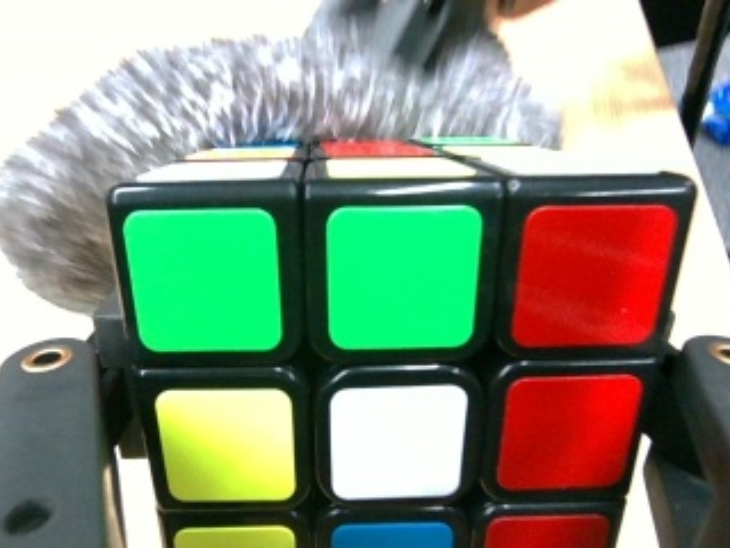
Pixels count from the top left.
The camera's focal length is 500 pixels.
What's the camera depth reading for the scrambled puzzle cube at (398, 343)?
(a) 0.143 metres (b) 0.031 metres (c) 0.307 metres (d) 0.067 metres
d
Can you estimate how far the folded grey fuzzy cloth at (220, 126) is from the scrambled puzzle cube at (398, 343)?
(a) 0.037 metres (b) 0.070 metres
b
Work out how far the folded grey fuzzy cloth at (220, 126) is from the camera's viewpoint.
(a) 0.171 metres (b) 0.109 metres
b
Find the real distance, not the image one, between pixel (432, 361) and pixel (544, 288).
0.017 metres.
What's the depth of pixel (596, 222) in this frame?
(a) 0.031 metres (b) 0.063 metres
b
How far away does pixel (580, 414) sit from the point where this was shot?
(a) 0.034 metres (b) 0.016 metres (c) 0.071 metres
c
